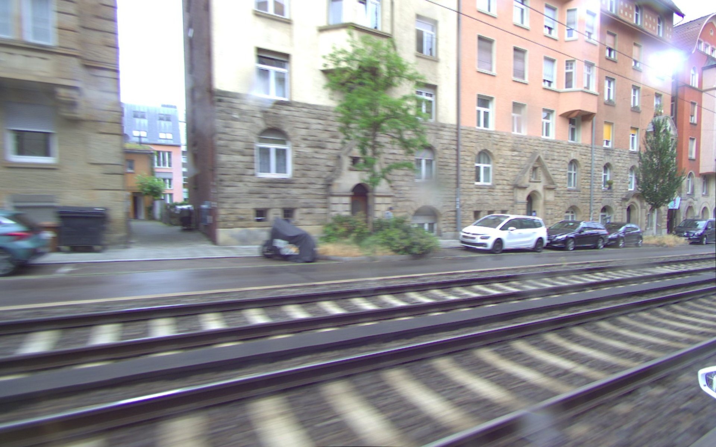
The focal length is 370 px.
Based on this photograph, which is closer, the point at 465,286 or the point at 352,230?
the point at 465,286

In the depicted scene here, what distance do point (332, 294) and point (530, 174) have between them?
865 inches

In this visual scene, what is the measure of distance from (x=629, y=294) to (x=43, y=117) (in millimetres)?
17227

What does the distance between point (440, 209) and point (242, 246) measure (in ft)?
35.9

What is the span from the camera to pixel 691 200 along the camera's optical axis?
37938 millimetres

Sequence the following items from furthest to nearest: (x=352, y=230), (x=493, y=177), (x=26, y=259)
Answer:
(x=493, y=177) > (x=352, y=230) > (x=26, y=259)

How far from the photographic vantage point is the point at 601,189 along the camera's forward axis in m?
29.1

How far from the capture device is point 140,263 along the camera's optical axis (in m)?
10.8

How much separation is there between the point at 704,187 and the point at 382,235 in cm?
4440

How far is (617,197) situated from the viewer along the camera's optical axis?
30350 mm

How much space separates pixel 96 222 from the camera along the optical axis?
463 inches

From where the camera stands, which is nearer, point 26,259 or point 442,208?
point 26,259

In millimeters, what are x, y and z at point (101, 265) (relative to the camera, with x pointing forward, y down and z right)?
(10401, 1054, -7354)

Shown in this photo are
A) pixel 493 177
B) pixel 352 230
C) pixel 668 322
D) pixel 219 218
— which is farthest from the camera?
pixel 493 177

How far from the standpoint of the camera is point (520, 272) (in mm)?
10303

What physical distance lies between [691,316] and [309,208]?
1317 centimetres

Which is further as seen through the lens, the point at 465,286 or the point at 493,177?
the point at 493,177

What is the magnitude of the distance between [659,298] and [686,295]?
1122 millimetres

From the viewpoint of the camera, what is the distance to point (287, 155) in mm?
16272

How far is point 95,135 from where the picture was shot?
12492 mm

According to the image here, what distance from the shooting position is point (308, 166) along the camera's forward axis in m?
16.5

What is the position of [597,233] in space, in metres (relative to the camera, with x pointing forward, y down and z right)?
(20.32, 0.38, 13.11)

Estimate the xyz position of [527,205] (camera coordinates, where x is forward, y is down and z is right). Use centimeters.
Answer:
(2548, -138, 1154)
